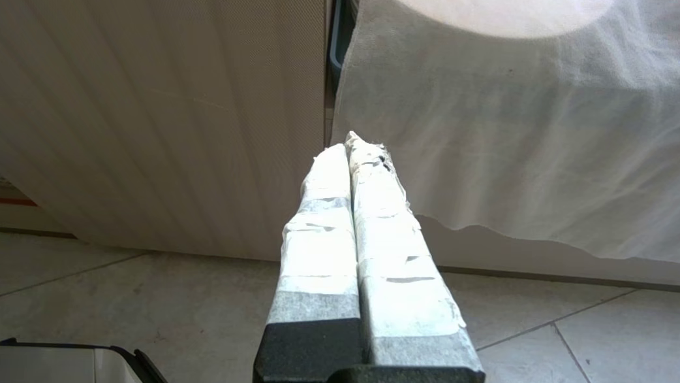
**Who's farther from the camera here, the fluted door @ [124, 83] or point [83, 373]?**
Point [83, 373] is further away.

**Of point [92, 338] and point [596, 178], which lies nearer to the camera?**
It looks like point [596, 178] is nearer.

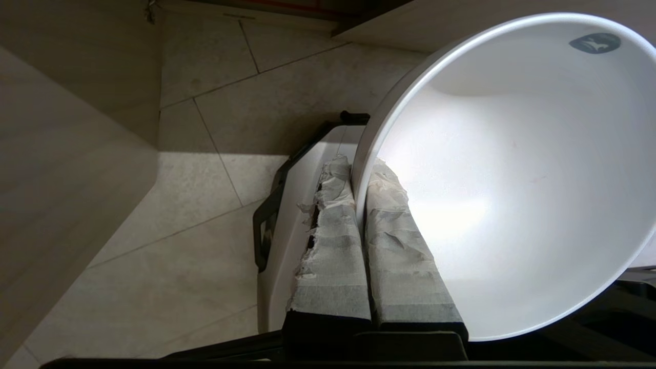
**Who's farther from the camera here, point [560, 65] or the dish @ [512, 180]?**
The dish @ [512, 180] is further away.

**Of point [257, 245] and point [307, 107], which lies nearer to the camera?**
It looks like point [257, 245] is nearer.

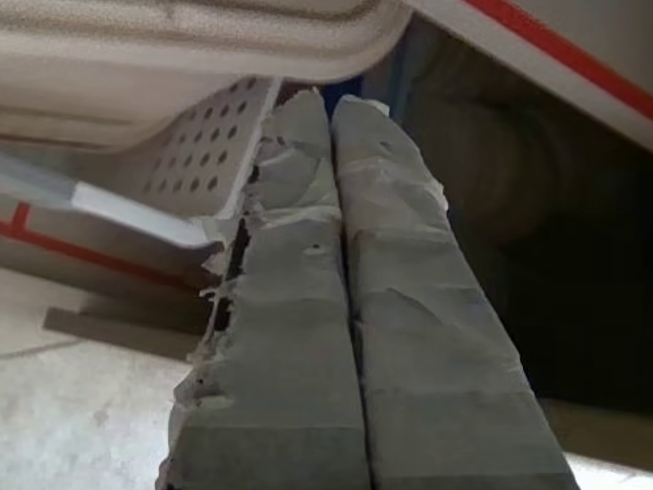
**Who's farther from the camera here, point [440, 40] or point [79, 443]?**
Point [79, 443] is further away.

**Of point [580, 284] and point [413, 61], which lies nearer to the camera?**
It looks like point [413, 61] is nearer.

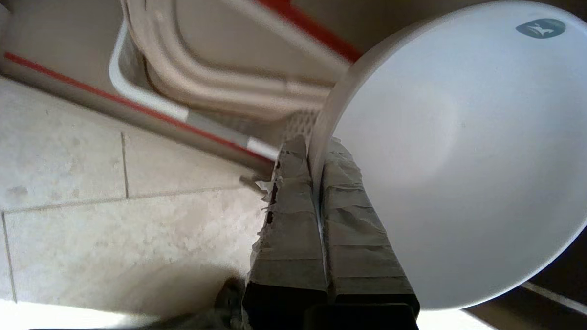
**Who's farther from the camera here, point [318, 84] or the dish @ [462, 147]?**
Point [318, 84] is further away.

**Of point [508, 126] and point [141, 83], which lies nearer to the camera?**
It looks like point [508, 126] is nearer.

